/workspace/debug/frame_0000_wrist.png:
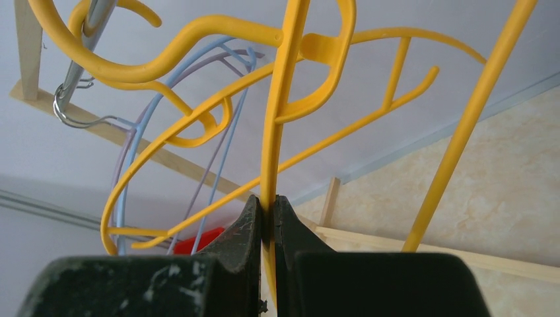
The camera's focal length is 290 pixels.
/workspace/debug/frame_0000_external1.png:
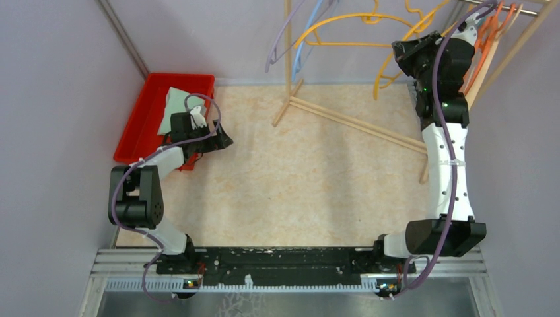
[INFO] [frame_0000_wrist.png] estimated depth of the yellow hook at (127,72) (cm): 10.2
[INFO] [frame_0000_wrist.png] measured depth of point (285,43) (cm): 9.5
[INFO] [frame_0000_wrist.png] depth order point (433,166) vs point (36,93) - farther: point (433,166)
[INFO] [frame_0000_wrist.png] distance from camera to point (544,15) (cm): 41.5
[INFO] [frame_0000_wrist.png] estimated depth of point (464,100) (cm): 53.5
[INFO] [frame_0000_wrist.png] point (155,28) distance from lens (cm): 42.4
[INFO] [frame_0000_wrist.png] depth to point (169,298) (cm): 3.0
